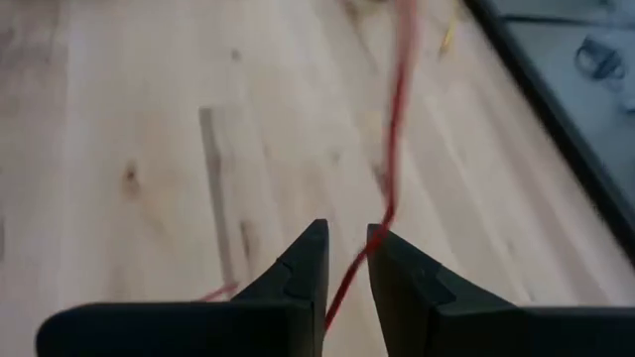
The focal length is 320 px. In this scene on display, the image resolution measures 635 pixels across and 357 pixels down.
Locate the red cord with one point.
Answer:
(394,129)

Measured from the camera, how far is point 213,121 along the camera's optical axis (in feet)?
0.840

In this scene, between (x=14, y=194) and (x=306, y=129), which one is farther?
(x=306, y=129)

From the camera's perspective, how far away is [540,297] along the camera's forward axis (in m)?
0.258

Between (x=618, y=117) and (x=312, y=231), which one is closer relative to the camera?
(x=312, y=231)

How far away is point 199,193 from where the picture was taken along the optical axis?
0.745ft

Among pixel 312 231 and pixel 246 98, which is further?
pixel 246 98

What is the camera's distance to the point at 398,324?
0.078 meters

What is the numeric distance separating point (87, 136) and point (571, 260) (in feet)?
1.334

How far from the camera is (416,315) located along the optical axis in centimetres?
6.8

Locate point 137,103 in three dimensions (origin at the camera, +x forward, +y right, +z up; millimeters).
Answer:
(246, -140, 59)

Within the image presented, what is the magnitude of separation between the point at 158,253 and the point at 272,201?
8.2cm

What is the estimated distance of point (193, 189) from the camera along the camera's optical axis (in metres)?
0.227

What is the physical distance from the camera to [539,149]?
341 millimetres

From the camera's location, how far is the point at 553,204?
0.309 meters

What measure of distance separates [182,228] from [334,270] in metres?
0.108

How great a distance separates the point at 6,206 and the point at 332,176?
0.213 m

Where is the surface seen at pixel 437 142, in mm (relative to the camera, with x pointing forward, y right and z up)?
(307, 113, 36)
